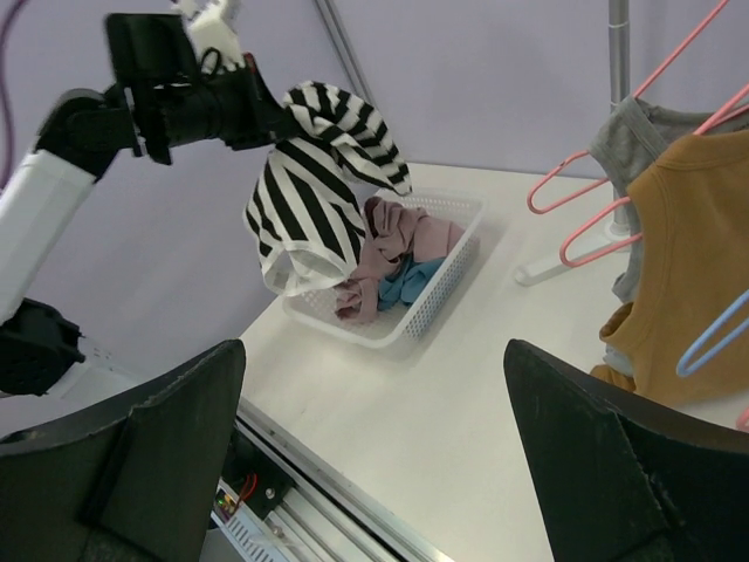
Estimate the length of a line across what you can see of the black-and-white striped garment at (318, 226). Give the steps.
Physical span ≈ 28.5 cm
Opposite edges: (295, 294), (362, 101)
Span in pixels = √((362 - 295)² + (294 - 101)²) = 204 px
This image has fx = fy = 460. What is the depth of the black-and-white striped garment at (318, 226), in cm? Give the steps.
Depth = focal length × physical span / span in pixels = 460 × 28.5 / 204 = 64.3 cm
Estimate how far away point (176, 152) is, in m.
0.84
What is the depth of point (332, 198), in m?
0.60
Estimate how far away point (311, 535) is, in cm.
62.3
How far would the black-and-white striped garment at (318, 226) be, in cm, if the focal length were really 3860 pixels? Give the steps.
Depth = focal length × physical span / span in pixels = 3860 × 28.5 / 204 = 539.3 cm
